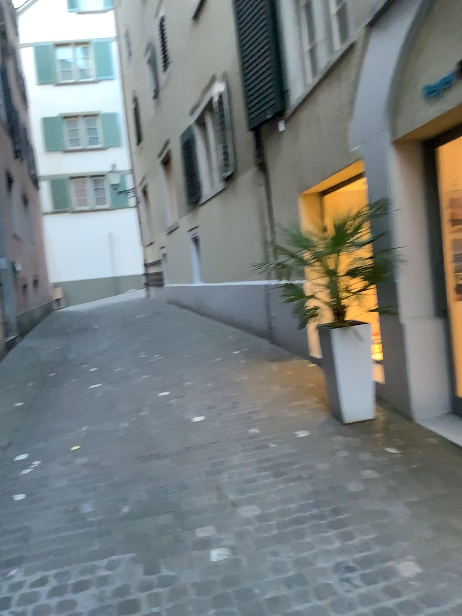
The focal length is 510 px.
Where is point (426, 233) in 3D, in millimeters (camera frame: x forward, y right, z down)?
(3672, 1404, -486)

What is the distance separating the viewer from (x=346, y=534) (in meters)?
2.36

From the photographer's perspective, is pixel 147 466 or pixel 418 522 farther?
pixel 147 466

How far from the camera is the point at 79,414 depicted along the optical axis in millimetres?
4543

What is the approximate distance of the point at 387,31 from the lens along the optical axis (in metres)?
3.36

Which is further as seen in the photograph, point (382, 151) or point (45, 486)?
point (382, 151)

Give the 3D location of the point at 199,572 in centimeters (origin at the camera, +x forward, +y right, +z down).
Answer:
(219, -13, 116)

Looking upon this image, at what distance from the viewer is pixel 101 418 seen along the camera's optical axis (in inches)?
172

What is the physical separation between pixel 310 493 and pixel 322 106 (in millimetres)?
3146

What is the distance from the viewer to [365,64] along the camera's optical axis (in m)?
3.57

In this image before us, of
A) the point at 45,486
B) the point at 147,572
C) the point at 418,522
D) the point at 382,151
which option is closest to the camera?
the point at 147,572

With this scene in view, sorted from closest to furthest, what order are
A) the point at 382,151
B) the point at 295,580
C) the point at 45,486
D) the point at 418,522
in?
the point at 295,580 < the point at 418,522 < the point at 45,486 < the point at 382,151

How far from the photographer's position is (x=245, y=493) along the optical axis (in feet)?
9.32

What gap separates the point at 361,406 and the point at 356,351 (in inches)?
16.0

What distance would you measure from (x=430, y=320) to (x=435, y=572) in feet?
6.63

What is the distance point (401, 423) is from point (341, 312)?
0.88m

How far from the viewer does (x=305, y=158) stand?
4719 mm

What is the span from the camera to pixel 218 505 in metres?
2.74

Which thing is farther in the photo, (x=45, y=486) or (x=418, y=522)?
(x=45, y=486)

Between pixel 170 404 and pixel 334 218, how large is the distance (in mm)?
2155

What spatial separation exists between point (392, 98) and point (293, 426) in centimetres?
239

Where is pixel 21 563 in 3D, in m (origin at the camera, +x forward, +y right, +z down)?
(2.41, -0.98, 1.23)

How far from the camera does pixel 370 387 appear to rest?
3750 mm
